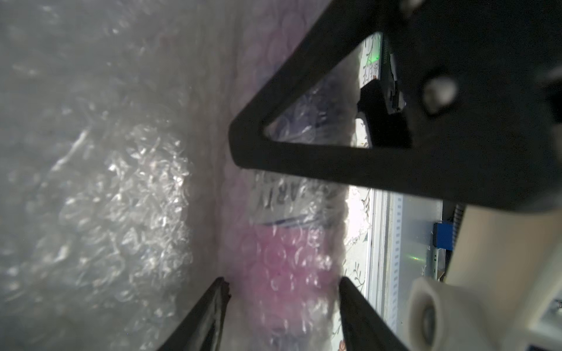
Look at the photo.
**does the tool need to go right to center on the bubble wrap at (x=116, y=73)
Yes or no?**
No.

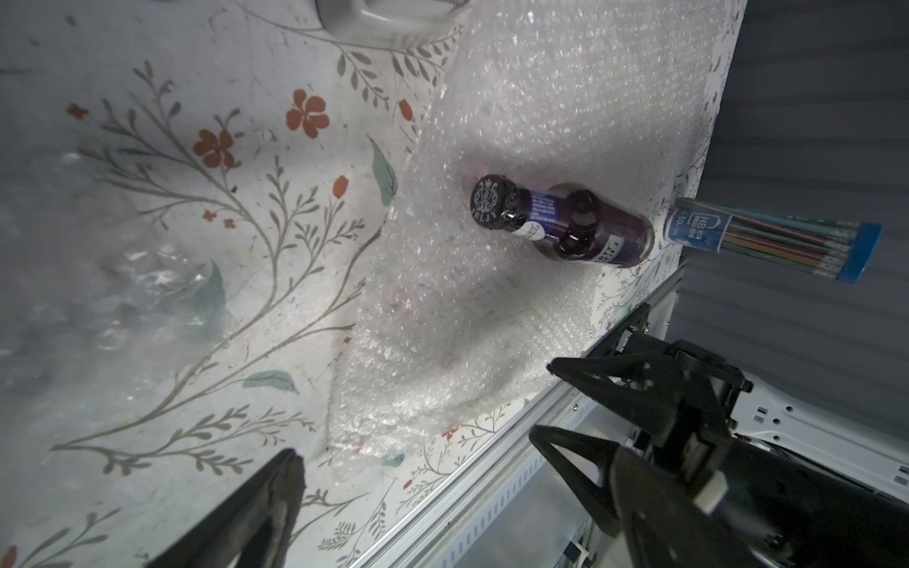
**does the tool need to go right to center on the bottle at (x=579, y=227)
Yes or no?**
Yes.

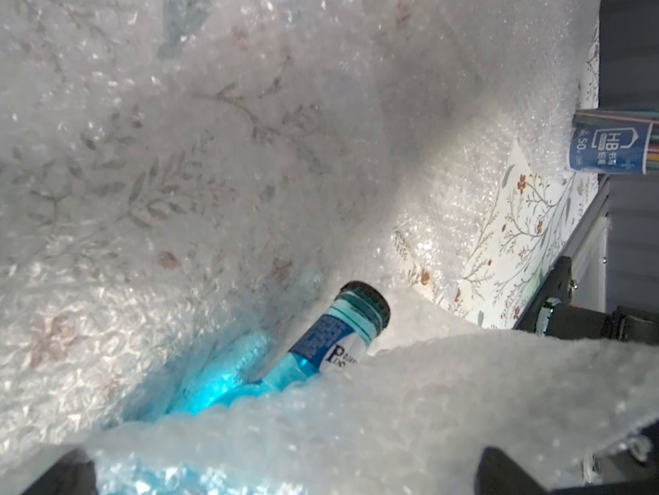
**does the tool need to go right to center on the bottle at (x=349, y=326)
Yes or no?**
Yes.

